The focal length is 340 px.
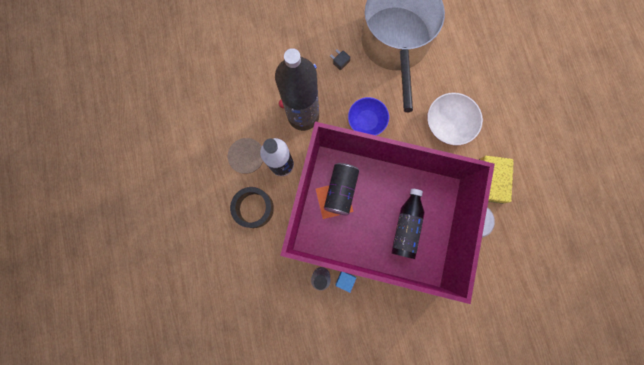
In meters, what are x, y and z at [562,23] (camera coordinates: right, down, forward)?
(0.682, -0.449, 0.972)

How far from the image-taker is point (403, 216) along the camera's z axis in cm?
84.1

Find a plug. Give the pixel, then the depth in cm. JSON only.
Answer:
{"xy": [340, 59], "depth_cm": 93.7}

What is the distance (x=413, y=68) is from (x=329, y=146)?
1.088 feet

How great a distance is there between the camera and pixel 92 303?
0.869m

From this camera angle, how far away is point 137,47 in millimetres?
979

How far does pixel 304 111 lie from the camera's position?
79.5 cm

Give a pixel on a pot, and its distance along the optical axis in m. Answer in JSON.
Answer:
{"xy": [401, 33], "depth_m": 0.970}

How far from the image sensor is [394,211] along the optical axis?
2.926 ft

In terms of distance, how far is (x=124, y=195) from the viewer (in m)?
0.911

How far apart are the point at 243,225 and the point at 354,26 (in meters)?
0.637

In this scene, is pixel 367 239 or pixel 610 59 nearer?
pixel 367 239

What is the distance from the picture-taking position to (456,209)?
0.880 m

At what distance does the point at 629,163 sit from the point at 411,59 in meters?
0.639

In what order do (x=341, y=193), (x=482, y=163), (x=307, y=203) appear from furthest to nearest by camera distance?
(x=307, y=203), (x=341, y=193), (x=482, y=163)

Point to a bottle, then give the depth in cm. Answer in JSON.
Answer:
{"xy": [298, 90], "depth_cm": 69.2}

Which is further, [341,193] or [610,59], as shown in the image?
[610,59]

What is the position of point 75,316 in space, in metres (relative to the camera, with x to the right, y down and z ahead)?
(-0.622, 0.338, 0.864)

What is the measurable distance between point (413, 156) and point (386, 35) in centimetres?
39.4

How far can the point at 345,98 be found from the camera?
0.946m
